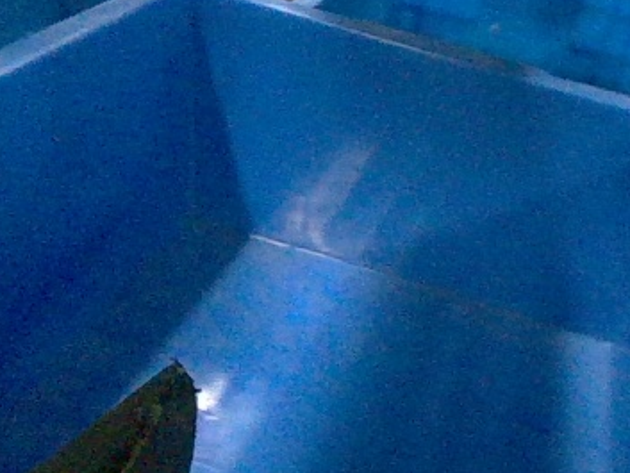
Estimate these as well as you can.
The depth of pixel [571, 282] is 45 centimetres.
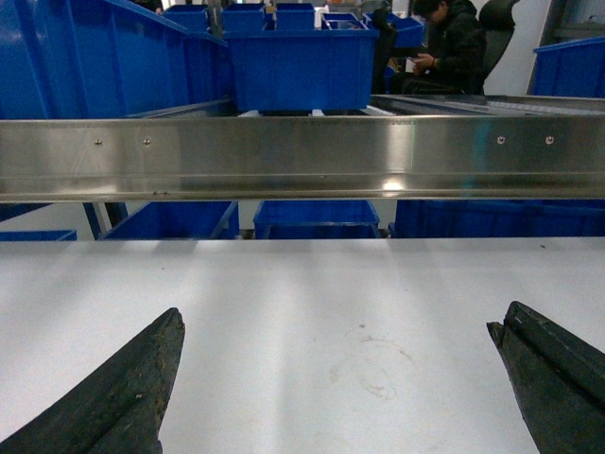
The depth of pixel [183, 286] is 46 centimetres.
